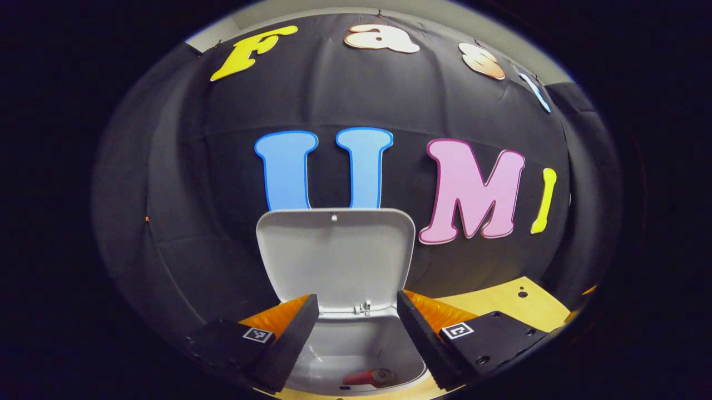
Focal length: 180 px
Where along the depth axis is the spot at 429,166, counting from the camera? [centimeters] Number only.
40.7
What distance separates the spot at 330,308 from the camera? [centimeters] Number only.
25.3
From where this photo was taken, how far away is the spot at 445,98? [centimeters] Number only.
36.0
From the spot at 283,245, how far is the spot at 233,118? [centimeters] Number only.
42.9
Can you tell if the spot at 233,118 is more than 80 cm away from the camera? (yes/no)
No.
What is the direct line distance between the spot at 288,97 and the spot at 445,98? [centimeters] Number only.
41.7
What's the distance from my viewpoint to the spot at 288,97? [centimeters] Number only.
34.8
